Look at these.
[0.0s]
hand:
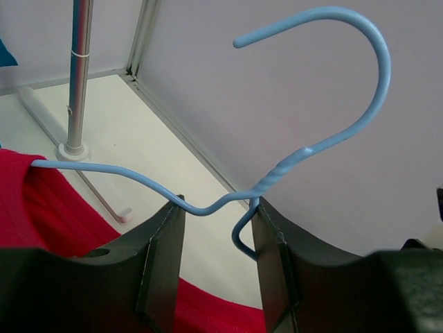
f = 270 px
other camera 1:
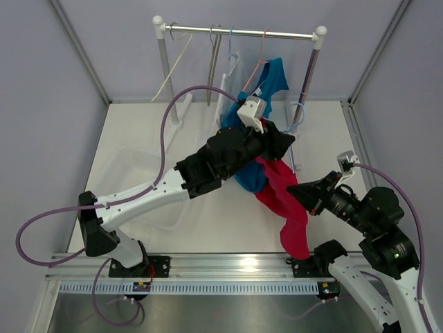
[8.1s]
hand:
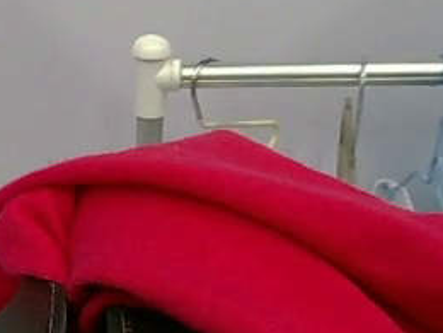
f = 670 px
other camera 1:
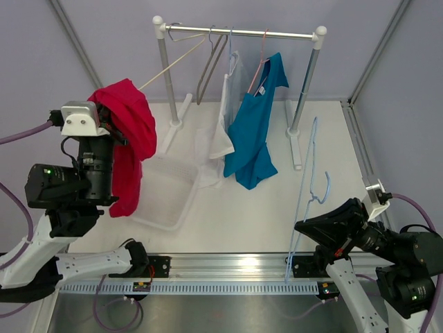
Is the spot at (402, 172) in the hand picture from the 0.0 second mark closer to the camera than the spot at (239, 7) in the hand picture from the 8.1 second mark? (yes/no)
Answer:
yes
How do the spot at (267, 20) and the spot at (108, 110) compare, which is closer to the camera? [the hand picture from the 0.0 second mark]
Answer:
spot at (267, 20)
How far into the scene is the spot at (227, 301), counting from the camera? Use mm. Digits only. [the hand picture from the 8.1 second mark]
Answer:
90
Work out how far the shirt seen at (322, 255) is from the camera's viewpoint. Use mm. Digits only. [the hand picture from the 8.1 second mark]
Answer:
104
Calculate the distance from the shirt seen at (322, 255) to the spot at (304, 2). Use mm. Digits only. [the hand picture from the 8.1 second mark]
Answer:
640
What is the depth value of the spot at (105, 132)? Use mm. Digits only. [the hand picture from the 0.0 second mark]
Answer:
635
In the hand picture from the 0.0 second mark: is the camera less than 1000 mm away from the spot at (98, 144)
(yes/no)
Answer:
yes
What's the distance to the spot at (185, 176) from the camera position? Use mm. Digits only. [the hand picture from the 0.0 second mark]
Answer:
665
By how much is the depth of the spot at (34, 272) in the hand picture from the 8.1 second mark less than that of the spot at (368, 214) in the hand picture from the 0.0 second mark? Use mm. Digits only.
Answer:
481
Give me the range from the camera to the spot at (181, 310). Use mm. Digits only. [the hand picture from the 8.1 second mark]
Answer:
90
